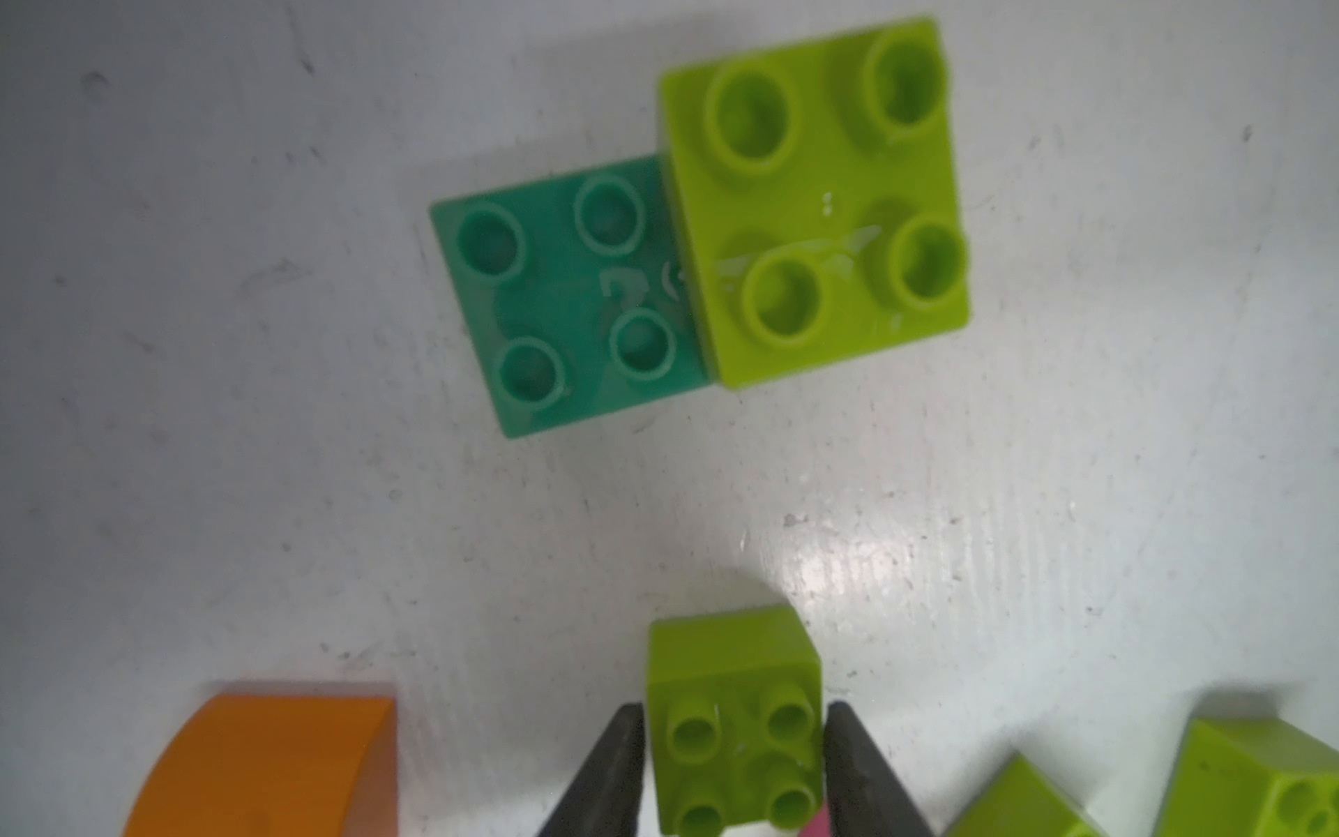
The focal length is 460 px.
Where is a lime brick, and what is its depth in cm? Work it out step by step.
Location: (732, 667)
Opposite edges: (648, 731), (821, 714)
Apparent size = sqrt((821 - 648)**2 + (731 - 714)**2) = 174 px
Real size ~ 3.1 cm
Depth = focal length * real size / apparent size = 460 * 3.1 / 174 = 8.2 cm
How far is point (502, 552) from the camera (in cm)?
9.2
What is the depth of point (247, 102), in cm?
7.4
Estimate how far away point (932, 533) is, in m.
0.10
